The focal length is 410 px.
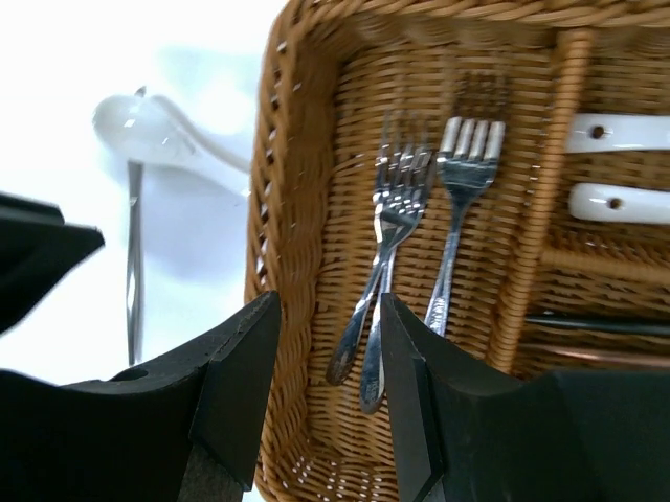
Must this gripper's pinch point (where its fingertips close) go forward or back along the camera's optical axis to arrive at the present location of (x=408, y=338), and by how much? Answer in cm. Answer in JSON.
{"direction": "back", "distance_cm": 5.2}

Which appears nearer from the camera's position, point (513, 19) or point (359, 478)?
point (513, 19)

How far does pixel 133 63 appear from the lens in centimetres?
26.9

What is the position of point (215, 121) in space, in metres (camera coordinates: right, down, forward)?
(-0.083, -0.081, 0.263)

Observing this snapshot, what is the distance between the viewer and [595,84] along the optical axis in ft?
0.63

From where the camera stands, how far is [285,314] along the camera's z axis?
229 mm

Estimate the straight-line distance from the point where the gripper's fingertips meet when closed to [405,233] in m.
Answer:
0.10

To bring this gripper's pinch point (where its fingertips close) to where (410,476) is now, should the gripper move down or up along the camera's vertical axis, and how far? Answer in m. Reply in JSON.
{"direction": "down", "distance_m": 0.027}

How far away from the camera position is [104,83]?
280mm

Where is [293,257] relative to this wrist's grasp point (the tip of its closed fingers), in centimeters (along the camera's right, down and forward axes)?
(-2.2, -1.4, 7.5)

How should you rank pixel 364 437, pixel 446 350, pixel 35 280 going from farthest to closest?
1. pixel 364 437
2. pixel 35 280
3. pixel 446 350

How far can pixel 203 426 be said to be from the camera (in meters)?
0.07

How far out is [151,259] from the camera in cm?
30.5

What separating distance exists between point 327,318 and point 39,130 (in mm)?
261

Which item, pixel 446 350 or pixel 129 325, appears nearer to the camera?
pixel 446 350

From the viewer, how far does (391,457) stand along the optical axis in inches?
10.87

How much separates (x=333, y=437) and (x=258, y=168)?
0.20 m

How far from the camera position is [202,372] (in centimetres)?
7.6

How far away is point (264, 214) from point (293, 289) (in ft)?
0.17

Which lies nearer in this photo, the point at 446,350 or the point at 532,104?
the point at 446,350

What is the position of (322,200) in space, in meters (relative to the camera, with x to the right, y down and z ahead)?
(-0.012, -0.027, 0.237)

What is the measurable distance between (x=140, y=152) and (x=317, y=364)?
0.601ft

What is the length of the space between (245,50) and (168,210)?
0.399 feet

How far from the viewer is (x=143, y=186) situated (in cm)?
29.1

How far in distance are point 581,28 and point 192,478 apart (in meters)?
0.18

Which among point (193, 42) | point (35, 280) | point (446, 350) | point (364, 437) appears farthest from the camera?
point (364, 437)

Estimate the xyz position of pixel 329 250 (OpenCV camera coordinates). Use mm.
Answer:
(-9, 2, 251)
